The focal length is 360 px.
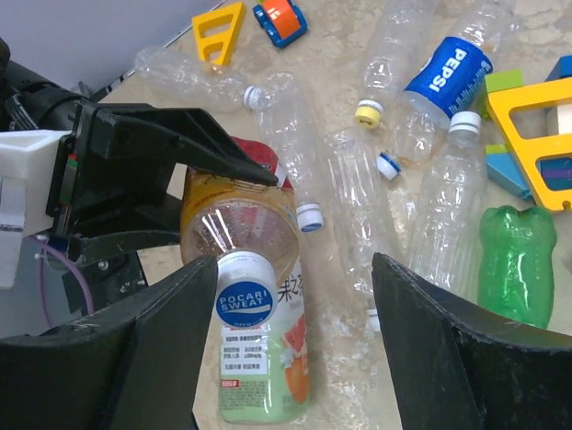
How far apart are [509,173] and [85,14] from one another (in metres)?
0.66

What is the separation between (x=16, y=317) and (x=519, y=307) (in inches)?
26.57

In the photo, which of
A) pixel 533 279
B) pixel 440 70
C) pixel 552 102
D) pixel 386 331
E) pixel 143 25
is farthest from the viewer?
pixel 143 25

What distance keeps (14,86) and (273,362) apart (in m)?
0.29

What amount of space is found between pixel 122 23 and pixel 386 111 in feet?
1.63

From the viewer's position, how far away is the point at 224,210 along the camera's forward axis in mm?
185

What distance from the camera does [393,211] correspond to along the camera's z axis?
1.357 feet

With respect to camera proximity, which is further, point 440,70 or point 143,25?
point 143,25

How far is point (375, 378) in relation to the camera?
366mm

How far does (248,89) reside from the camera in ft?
1.65

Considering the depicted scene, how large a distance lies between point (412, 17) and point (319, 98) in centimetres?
14.7

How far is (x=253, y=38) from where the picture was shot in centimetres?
57.0

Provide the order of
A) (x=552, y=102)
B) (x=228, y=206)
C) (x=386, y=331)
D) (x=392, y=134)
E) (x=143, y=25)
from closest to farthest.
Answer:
(x=386, y=331) < (x=228, y=206) < (x=552, y=102) < (x=392, y=134) < (x=143, y=25)

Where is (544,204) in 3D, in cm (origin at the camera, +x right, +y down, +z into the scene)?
(23.5, -0.9, 31.9)

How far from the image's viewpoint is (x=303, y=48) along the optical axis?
0.53 meters

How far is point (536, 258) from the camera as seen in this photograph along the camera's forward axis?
0.974 ft

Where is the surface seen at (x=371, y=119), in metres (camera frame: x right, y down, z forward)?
(0.099, -0.109, 0.412)

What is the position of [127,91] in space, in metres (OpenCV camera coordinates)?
(-0.277, -0.215, 0.637)

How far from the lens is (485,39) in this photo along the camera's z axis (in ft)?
1.24

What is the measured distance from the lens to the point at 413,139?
406 millimetres

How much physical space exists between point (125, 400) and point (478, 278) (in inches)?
13.48

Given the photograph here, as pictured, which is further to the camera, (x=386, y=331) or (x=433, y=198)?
(x=433, y=198)
